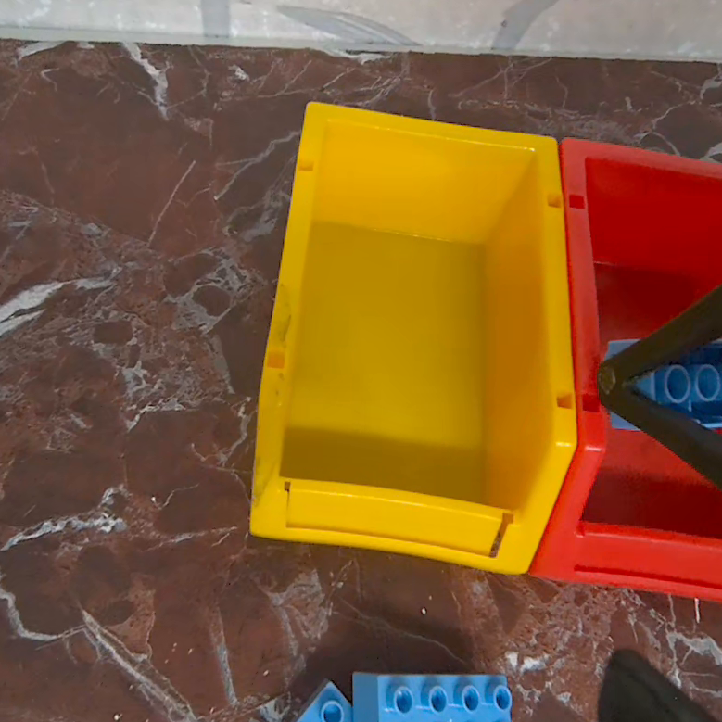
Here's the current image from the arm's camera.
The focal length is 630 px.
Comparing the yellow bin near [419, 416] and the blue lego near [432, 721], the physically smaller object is the blue lego.
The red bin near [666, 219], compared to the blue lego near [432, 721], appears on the right side in the image.
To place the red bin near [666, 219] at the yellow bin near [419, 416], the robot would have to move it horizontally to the left in the image.
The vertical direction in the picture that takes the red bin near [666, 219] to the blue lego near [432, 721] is down.
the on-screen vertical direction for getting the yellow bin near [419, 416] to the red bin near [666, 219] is up
